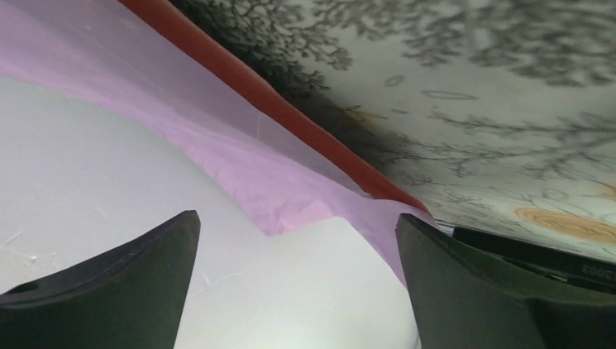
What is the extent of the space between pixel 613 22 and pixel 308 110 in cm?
8.3

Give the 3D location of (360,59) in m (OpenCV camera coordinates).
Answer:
(0.010, -0.022, 0.067)

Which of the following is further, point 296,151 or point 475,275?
point 296,151

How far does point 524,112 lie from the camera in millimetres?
61

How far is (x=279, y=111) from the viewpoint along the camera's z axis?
0.09m

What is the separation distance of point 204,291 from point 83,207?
5.70 inches

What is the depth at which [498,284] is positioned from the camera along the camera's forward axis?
7.5cm

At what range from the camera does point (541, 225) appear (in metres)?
0.14

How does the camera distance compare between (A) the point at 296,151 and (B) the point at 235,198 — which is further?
(B) the point at 235,198

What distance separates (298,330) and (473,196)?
351 mm

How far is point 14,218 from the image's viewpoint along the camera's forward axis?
0.976ft

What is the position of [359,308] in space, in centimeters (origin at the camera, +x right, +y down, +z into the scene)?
(6.8, 17.7, 47.3)

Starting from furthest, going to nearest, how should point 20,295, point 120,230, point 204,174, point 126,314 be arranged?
point 204,174 → point 120,230 → point 126,314 → point 20,295

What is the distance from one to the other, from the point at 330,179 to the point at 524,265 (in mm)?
155

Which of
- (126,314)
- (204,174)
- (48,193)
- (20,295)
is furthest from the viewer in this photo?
(204,174)

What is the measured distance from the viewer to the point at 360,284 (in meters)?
0.47

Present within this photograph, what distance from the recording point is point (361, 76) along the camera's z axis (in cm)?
7.4

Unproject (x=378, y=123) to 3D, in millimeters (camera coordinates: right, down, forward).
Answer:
(19, -14, 99)

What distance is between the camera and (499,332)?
0.07 m

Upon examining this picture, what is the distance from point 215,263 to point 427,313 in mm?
305

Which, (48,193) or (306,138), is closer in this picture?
(306,138)

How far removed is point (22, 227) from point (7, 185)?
37mm

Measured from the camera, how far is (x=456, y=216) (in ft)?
0.68
